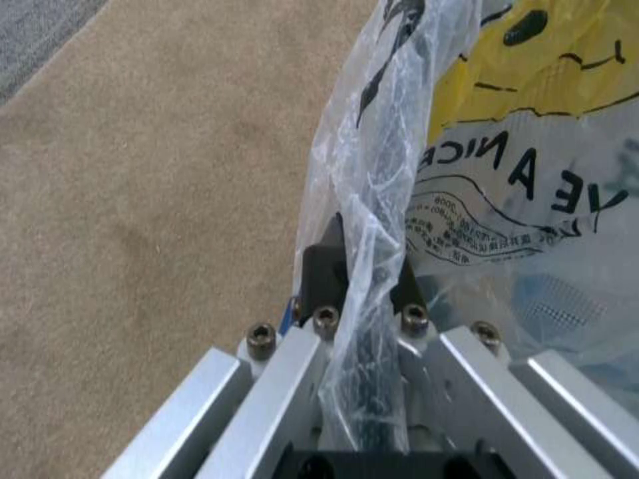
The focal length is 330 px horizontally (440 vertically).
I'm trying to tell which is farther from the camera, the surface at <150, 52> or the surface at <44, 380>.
the surface at <150, 52>
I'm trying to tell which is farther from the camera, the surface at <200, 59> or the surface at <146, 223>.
the surface at <200, 59>
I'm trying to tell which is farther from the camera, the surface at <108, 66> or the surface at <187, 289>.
the surface at <108, 66>
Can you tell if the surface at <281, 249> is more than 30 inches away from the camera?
no
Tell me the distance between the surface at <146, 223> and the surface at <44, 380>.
roughly 6.9 inches
